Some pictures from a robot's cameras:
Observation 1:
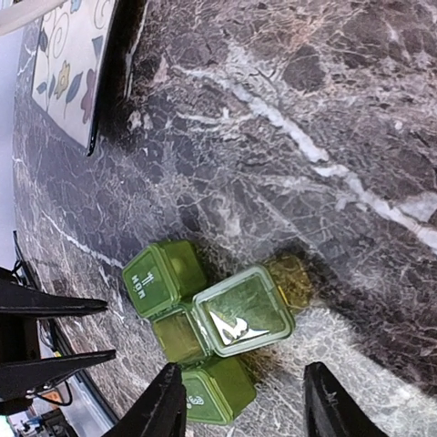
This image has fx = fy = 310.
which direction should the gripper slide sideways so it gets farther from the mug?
right
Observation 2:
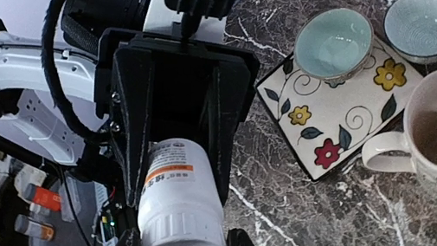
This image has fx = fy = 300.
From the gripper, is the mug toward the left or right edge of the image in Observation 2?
right
